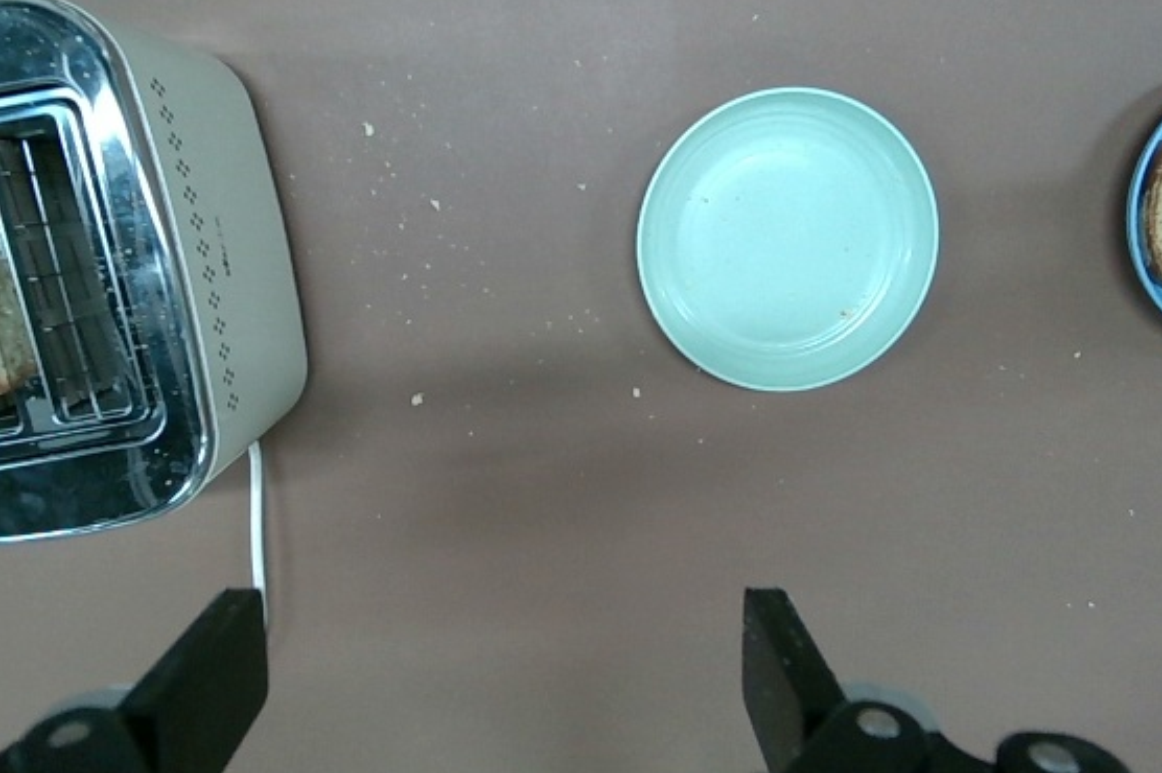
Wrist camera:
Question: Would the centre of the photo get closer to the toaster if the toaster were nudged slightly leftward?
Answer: no

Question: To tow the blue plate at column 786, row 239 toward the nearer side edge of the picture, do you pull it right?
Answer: yes

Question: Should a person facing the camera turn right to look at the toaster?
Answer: yes

